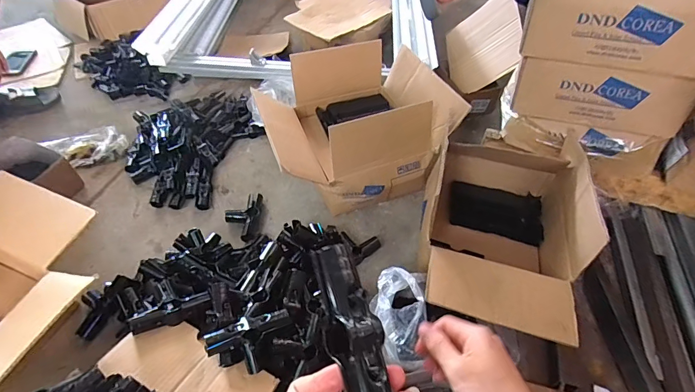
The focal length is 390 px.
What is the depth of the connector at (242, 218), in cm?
97.0
